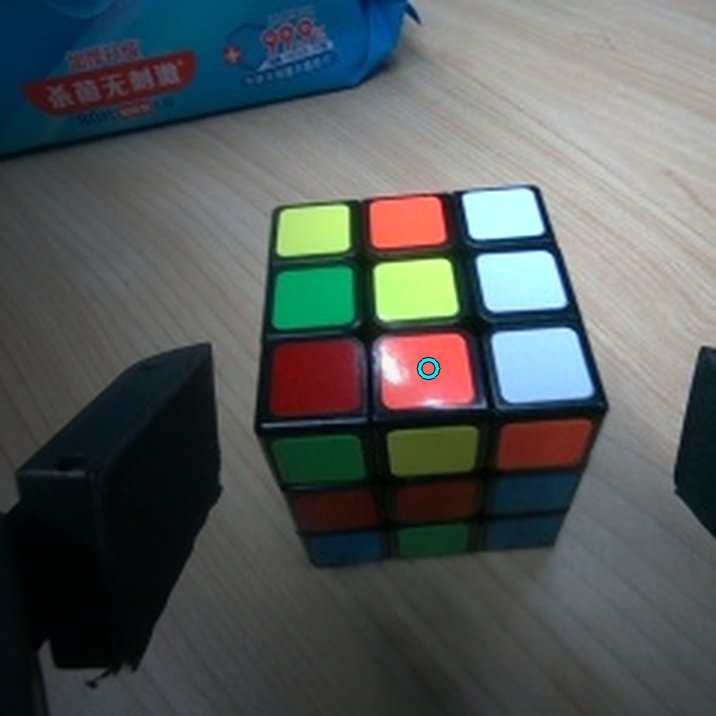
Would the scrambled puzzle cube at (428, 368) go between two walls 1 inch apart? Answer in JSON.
{"answer": false}

